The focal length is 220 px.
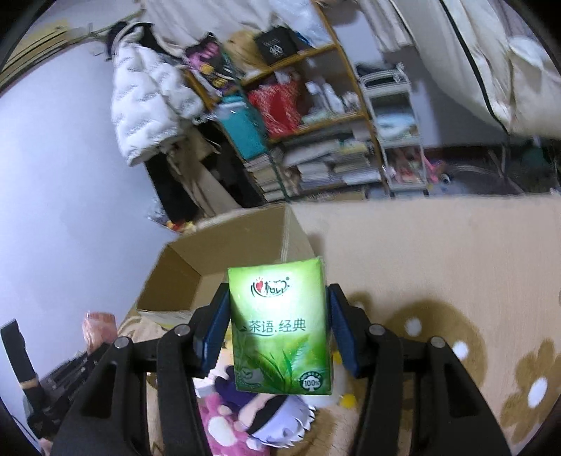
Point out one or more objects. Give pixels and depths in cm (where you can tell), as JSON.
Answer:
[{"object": "white jacket", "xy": [147, 105], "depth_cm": 67.0}, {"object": "pink plush", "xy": [224, 428]}, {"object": "wire trolley", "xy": [393, 140]}, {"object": "green tissue pack", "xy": [279, 326], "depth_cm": 9.7}]

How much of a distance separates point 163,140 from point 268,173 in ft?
1.77

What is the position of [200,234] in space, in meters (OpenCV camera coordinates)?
(-0.123, 0.002, 0.319)

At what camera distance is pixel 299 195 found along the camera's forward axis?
114.3 cm

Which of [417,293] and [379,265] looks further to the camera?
[379,265]

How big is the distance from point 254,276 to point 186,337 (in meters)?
0.05

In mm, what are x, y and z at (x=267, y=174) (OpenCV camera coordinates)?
(-61, -297, 1078)

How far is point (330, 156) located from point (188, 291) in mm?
852

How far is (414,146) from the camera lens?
0.89 m

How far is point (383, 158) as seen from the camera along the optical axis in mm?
852

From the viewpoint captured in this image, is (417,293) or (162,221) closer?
(417,293)

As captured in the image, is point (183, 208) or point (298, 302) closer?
point (298, 302)

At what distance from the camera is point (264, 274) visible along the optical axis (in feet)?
0.35

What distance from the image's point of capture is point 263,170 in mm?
1061

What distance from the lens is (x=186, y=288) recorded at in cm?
36.9

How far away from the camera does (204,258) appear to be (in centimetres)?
35.9

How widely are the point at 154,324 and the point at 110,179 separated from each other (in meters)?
1.07

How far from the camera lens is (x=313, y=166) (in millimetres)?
1020
